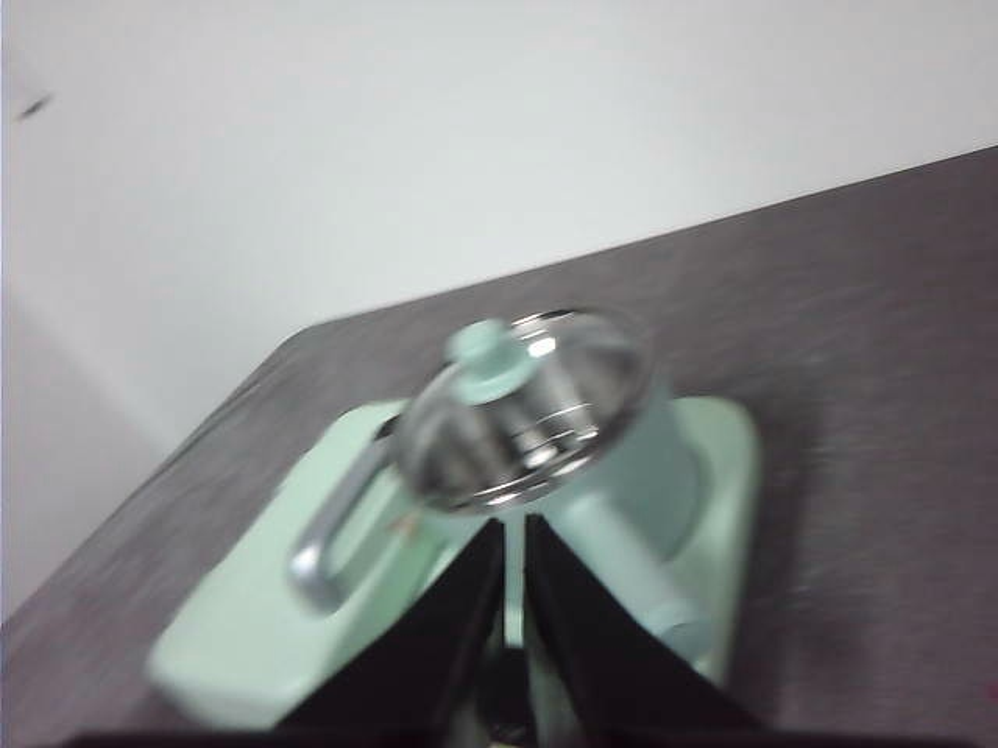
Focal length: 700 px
L/R of the small steamer near (x=540, y=413) w.r.t. gripper = Right.
fingertips to the small steamer near (x=540, y=413) along approach axis = 0.263 m.
